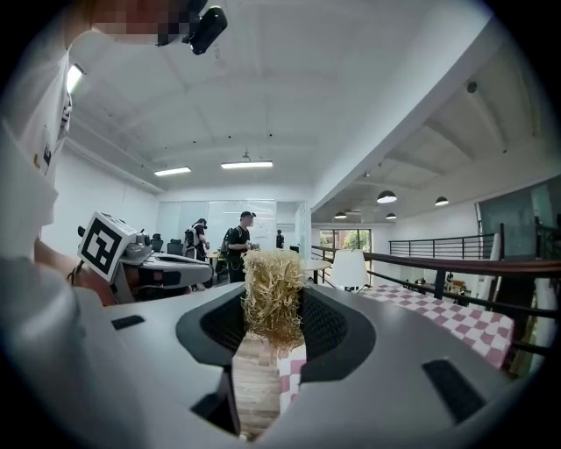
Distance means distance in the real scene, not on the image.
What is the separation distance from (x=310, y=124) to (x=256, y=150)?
1.570 metres

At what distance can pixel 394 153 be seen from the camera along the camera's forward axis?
2.959 meters

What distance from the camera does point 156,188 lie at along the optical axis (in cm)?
347.4

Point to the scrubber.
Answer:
(272,293)

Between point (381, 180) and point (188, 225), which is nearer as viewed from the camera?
point (188, 225)

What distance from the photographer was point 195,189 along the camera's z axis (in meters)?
4.063

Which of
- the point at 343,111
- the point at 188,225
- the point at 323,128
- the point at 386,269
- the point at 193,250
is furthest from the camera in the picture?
the point at 386,269

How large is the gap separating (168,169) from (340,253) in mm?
4134

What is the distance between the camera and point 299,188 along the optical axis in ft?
13.469

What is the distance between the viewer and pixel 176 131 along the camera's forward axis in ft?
8.321

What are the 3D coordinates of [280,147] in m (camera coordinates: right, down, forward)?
(0.086, -1.928, 3.288)

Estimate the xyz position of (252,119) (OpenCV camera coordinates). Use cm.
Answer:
(-55.3, -223.3, 251.9)

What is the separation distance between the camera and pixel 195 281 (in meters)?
0.170

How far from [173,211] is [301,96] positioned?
16.378ft

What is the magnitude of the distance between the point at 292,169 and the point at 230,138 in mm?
2091

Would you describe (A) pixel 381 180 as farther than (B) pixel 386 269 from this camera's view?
No

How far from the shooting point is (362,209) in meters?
5.697

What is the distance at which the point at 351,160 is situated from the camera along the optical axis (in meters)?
1.698
